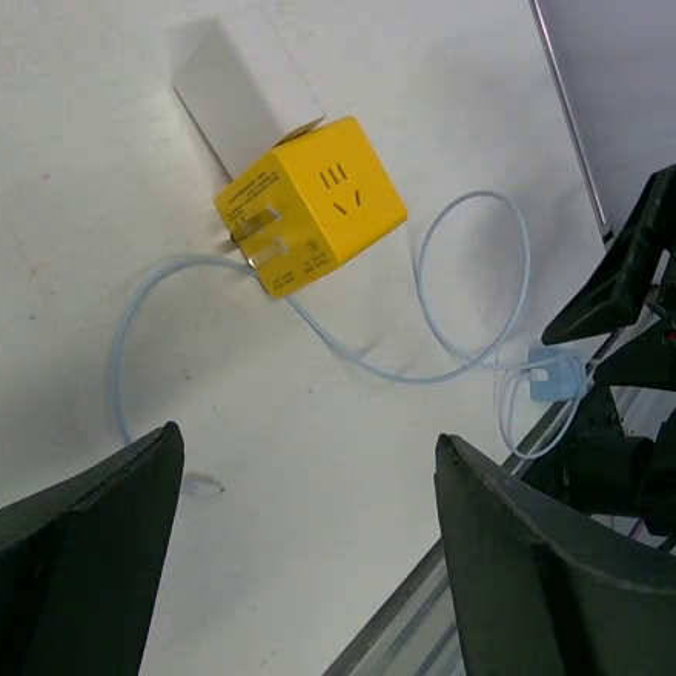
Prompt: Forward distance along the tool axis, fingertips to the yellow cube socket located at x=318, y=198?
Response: 0.149 meters

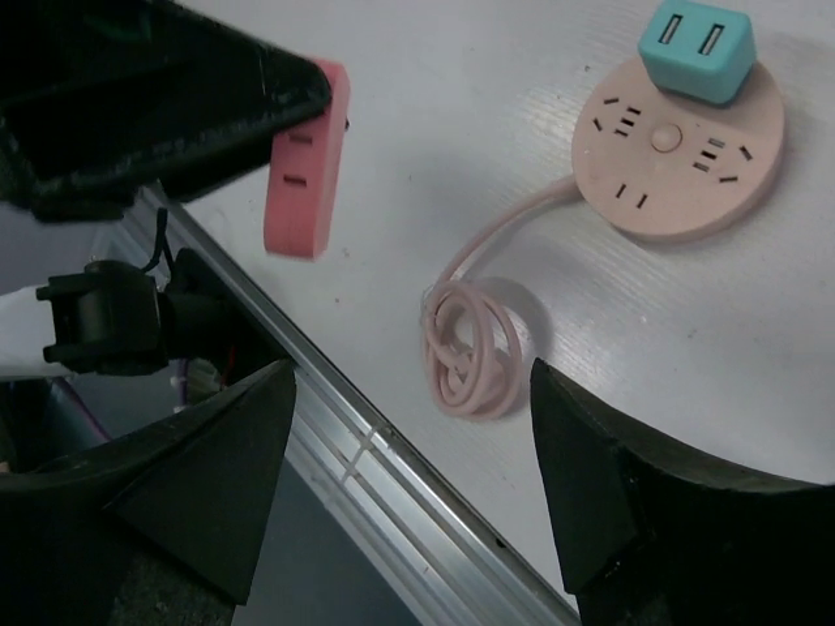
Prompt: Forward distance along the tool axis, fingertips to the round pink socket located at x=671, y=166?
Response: 0.143 meters

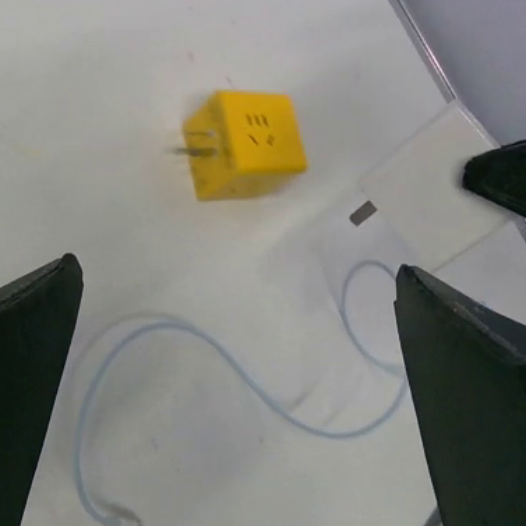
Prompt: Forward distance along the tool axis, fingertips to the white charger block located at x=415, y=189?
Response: 0.078 meters

